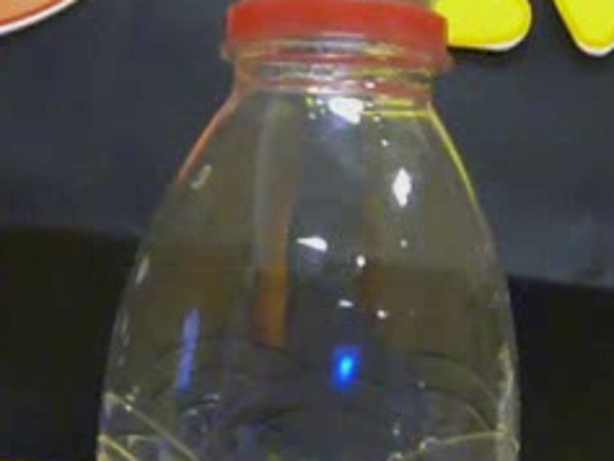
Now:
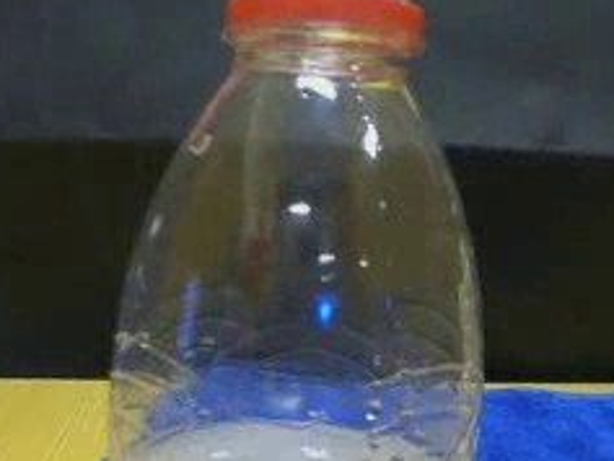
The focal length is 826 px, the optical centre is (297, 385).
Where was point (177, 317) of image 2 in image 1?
moved
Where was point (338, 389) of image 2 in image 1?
moved
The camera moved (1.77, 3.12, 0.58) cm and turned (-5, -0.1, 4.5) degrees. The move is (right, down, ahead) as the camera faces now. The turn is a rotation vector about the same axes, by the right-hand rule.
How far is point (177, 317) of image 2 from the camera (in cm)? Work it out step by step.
In image 1: it moved, so can't triangulate
Estimated depth ≈ 10.4 cm
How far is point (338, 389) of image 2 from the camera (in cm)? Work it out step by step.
In image 1: it moved, so can't triangulate
Estimated depth ≈ 10.1 cm
